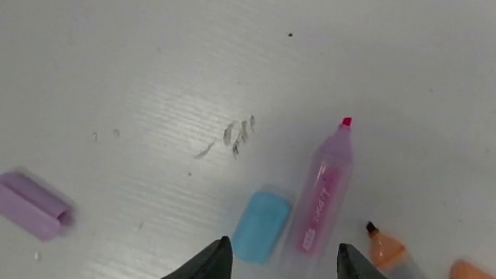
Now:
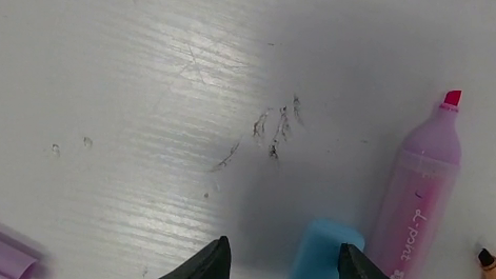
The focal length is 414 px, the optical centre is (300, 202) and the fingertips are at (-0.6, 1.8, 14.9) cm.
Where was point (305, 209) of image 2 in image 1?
[253, 187]
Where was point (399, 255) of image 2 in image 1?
[312, 218]
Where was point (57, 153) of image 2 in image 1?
[95, 138]
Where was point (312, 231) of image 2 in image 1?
[256, 199]
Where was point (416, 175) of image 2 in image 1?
[324, 168]
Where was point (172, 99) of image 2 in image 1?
[174, 110]
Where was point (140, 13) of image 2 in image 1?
[161, 58]
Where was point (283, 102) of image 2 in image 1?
[244, 118]
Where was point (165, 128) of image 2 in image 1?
[168, 129]
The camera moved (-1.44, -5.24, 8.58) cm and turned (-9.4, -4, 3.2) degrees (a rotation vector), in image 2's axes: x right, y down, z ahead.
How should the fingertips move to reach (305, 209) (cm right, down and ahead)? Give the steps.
In image 1: (253, 187)
Lens distortion: small
Without the rotation = (253, 187) rotated by (9.4, 4, -3.2) degrees = (279, 120)
Disparity in y = 120 - 209 = -89 px
Pixels from centre = 120 - 202 = -82 px
Depth = (focal length * move down - pixels from centre * move ahead) / disparity = (414 * (-5.24) - (-82) * 8.58) / (-89) = (-2169.36 - (-703.56)) / (-89) = -1465.8 / (-89) = 16.5 cm
Right of the camera = (x - centre x) * depth / focal length = (305 - 300) * 16.5 / 414 = 0.2 cm
Down from the camera = (y - centre y) * depth / focal length = (209 - 202) * 16.5 / 414 = 0.3 cm
From the fingertips = (right, down, depth) - fingertips = (0.2, 0.3, 16.5) - (-0.6, 1.8, 14.9) = (0.8, -1.5, 1.6) cm
Between the fingers? no
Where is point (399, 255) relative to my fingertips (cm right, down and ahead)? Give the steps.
In image 1: (312, 218)
Lens distortion: small
Without the rotation = (312, 218) rotated by (9.4, 4, -3.2) degrees = (340, 148)
Disparity in y = 148 - 255 = -107 px
Pixels from centre = 148 - 202 = -54 px
Depth = (focal length * move down - pixels from centre * move ahead) / disparity = (414 * (-5.24) - (-54) * 8.58) / (-107) = (-2169.36 - (-463.32)) / (-107) = -1706.04 / (-107) = 15.9 cm
Right of the camera = (x - centre x) * depth / focal length = (399 - 300) * 15.9 / 414 = 3.8 cm
Down from the camera = (y - centre y) * depth / focal length = (255 - 202) * 15.9 / 414 = 2.0 cm
From the fingertips = (right, down, depth) - fingertips = (3.8, 2.0, 15.9) - (-0.6, 1.8, 14.9) = (4.4, 0.2, 1.0) cm
Between the fingers? maybe
